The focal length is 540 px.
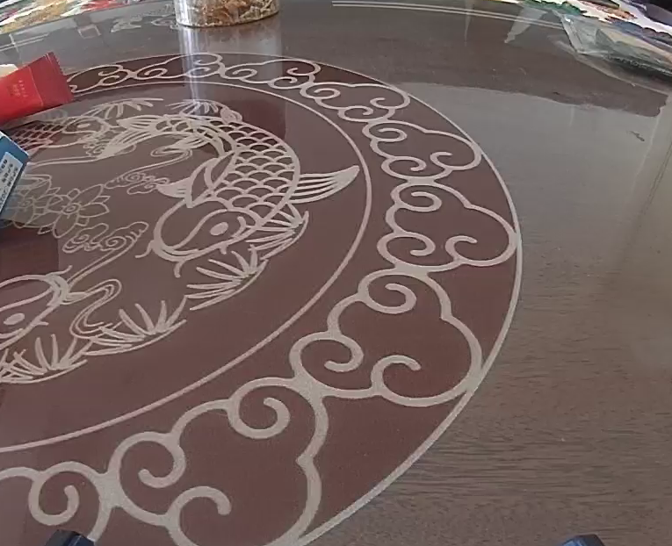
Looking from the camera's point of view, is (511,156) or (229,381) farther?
(511,156)

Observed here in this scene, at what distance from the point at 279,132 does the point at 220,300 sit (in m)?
0.107

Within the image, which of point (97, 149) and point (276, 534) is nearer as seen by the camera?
point (276, 534)

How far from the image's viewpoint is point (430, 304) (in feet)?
0.530

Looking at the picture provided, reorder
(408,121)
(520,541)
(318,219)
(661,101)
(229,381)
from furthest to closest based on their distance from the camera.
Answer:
(661,101), (408,121), (318,219), (229,381), (520,541)

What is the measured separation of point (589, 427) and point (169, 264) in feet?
0.451

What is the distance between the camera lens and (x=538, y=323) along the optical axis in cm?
15.7

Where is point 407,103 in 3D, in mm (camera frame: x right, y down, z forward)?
(36, -87, 264)

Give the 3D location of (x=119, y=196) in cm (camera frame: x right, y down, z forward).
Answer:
(-8.5, -3.3, 20.2)

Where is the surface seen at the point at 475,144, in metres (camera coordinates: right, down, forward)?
(0.063, -0.060, 0.236)

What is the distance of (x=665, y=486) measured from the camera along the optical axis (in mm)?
117

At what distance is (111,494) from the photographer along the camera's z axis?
0.113m

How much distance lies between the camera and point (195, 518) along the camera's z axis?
11.1 cm

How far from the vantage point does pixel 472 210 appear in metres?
0.198

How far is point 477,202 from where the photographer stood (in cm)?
20.2

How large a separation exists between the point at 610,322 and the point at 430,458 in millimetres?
81

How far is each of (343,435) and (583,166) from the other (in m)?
0.179

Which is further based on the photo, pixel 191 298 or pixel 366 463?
pixel 191 298

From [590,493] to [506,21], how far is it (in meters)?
0.408

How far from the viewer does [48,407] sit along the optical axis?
0.428 ft

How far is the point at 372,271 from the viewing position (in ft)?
0.561

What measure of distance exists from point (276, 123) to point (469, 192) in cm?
9.5

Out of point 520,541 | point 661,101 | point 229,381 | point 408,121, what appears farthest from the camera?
point 661,101
